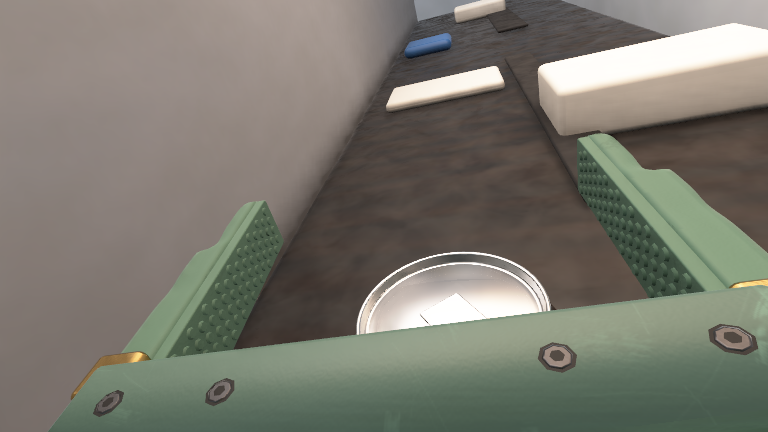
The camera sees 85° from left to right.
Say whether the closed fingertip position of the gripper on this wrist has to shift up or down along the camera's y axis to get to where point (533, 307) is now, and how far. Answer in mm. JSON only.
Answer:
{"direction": "down", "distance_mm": 34}

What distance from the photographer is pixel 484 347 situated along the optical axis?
0.197 ft

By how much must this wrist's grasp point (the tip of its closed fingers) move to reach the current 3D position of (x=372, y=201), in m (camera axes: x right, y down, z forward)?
(-0.024, -0.008, 0.295)

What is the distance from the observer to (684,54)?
42.4 centimetres

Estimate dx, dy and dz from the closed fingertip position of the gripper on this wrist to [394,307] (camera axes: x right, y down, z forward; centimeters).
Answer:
(-0.8, 3.7, -1.9)

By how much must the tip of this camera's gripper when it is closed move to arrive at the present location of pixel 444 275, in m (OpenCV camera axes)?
(0.009, 0.028, -0.011)

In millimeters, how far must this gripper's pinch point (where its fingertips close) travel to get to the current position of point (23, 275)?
180

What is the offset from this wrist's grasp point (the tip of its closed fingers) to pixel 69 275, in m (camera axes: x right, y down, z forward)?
(-0.167, 0.037, 0.056)

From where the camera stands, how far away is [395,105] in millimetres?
714

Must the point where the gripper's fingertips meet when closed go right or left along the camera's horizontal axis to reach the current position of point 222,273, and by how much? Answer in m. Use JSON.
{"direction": "left", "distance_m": 0.059}

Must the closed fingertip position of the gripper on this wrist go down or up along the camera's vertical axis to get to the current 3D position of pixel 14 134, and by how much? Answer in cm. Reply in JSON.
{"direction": "up", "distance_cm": 3.0}

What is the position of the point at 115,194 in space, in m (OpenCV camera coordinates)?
(-0.154, -0.012, 0.240)

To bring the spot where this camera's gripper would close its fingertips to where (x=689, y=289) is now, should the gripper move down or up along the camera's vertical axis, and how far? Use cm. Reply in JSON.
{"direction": "down", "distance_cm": 2.2}

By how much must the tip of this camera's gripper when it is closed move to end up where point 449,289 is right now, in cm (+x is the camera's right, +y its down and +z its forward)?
(0.9, 3.1, -1.8)

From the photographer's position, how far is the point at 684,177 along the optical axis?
344 millimetres

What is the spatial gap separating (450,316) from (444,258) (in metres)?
0.028

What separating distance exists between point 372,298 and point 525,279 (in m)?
0.048

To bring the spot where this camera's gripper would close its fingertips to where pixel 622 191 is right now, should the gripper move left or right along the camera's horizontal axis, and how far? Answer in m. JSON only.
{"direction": "right", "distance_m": 0.049}

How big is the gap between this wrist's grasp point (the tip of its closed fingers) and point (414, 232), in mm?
223

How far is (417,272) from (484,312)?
0.103ft
